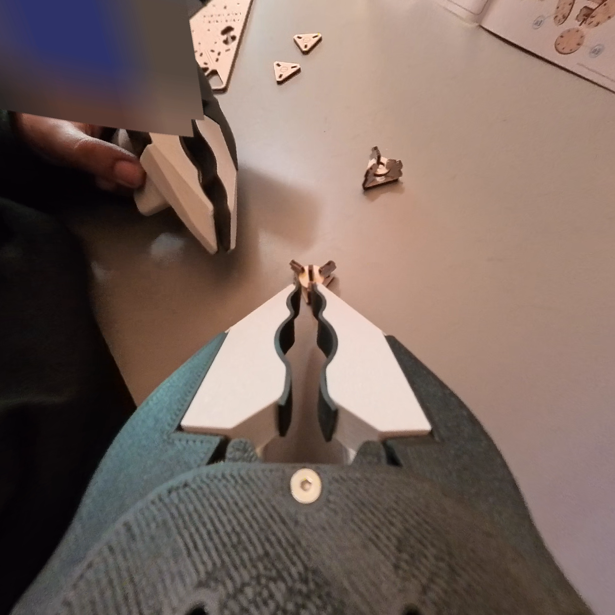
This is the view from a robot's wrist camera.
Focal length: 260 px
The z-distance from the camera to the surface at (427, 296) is 18 centimetres.
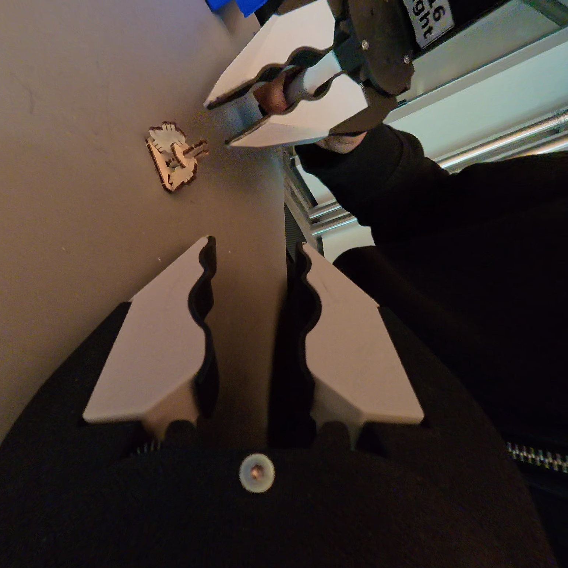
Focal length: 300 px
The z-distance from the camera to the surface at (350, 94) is 19 centimetres.
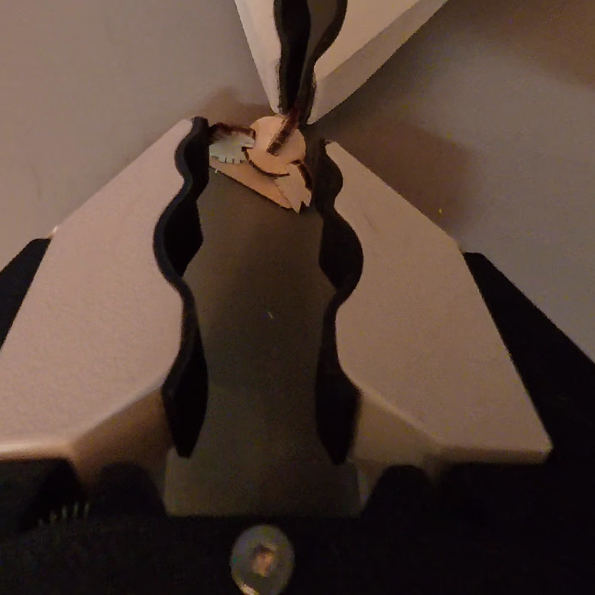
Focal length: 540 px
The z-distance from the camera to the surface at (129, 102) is 15 centimetres.
